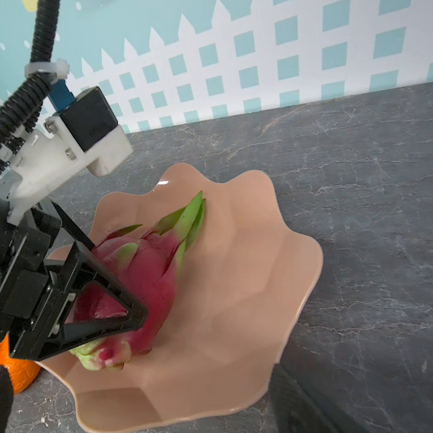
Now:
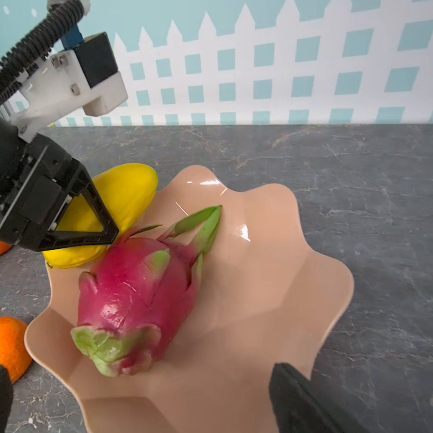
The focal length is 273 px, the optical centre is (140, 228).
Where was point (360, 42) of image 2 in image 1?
[338, 14]
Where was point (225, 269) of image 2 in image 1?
[215, 260]
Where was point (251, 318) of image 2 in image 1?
[239, 304]
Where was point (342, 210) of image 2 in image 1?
[333, 186]
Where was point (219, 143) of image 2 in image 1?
[210, 137]
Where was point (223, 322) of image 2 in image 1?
[213, 311]
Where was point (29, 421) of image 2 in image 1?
[41, 420]
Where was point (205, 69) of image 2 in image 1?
[190, 68]
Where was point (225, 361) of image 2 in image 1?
[214, 347]
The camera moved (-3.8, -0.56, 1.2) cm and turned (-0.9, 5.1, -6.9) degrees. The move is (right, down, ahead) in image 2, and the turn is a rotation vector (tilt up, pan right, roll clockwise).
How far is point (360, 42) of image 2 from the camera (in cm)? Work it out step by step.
Same point in image 1: (338, 14)
Lens distortion: small, but non-square pixels can throw off triangulation
Depth by eye ~ 37.6 cm
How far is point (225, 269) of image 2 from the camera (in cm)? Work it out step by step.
Same point in image 1: (215, 260)
Lens distortion: small
Corrected for the turn = (215, 260) rotated by (0.9, -5.1, 6.9) degrees = (185, 262)
Parallax in x = 185 - 225 = -40 px
Pixels from centre = 185 - 140 = 45 px
Depth = (focal length * move right - pixels from centre * move ahead) / parallax = (273 * (-3.8) - 45 * 1.2) / (-40) = (-1037.4 - 54) / (-40) = -1091.4 / (-40) = 27.3 cm
